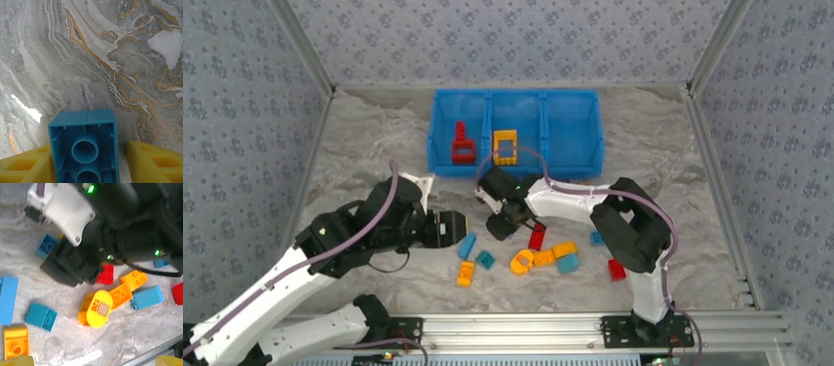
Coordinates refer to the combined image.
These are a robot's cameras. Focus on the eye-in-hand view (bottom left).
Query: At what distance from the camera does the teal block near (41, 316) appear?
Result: 28.9 cm
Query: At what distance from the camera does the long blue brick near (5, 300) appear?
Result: 26.7 cm
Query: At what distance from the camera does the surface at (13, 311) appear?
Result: 26.9 cm
